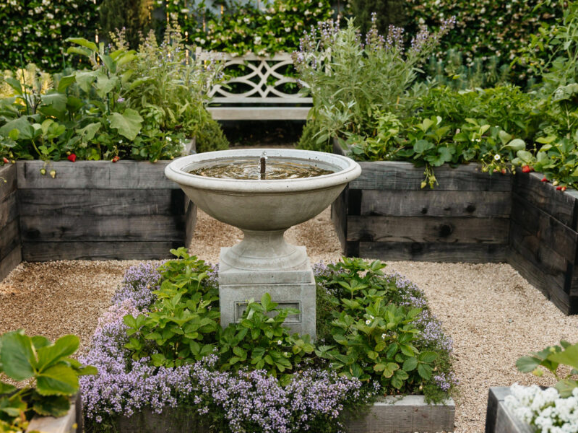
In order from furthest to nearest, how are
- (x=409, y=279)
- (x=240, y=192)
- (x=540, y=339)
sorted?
1. (x=409, y=279)
2. (x=540, y=339)
3. (x=240, y=192)

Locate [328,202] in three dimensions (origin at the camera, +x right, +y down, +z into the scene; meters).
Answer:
(0.16, -0.06, 2.59)

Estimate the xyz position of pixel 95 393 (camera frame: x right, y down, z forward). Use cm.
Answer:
(-69, 63, 223)

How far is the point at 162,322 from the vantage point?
2.47 meters

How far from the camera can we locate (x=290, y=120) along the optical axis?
311 inches

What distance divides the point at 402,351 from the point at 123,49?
9.55 ft

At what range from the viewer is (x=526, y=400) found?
1.58 meters

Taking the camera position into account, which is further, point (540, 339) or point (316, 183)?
point (540, 339)

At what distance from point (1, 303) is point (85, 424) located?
4.70ft

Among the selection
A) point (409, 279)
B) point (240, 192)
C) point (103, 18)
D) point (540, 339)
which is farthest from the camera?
point (103, 18)

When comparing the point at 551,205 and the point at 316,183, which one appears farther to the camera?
the point at 551,205

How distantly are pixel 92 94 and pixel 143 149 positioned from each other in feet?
2.24

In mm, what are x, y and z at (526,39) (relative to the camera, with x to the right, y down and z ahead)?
(2697, -2017, 7254)

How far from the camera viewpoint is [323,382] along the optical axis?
231cm

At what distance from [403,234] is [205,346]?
1.89 m

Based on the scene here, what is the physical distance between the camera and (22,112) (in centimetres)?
413

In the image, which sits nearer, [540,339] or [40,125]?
[540,339]

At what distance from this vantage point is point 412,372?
8.11ft

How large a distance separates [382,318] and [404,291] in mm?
713

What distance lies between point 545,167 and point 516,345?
1.06 metres

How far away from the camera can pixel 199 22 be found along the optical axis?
7.76 metres

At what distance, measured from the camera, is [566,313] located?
3315 millimetres

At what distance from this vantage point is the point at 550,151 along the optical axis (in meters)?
3.60
